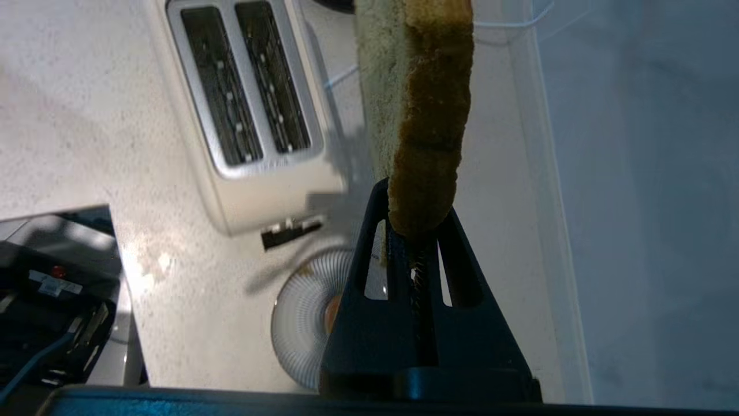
Input: What depth would a depth sensor at the camera report for point (618, 325)? Report lengths in centimeters. Just the number.
Output: 54.1
Input: What depth would a depth sensor at the camera report for point (290, 167)? Report lengths in centimeters. Just the number.
Output: 32.0
Input: What depth would a depth sensor at the camera report for point (622, 166)? Report lengths in centimeters. Just the number.
Output: 50.1
Input: What depth would a depth sensor at the camera report for point (623, 87)? Report lengths in centimeters. Just the number.
Output: 48.2
Input: What depth would a depth sensor at the camera report for point (534, 151)? Report lengths in centimeters. Just the number.
Output: 61.3
Input: What depth would a depth sensor at the camera report for point (108, 26)? Report lengths in centimeters. Just the number.
Output: 41.4
